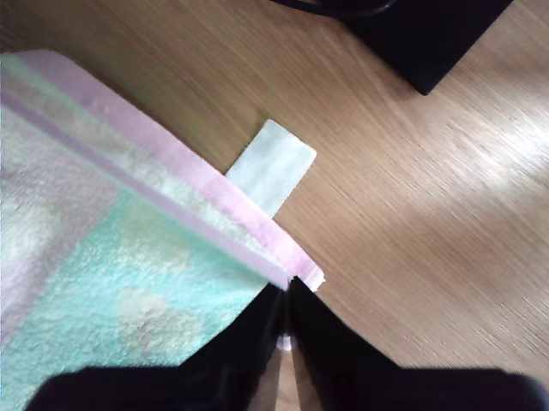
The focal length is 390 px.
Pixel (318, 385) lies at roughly 8 cm from the camera.
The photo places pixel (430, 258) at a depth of 19 cm.
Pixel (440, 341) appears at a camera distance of 18 cm.
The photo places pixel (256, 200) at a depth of 18 cm.
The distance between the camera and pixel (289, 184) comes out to 18 cm.
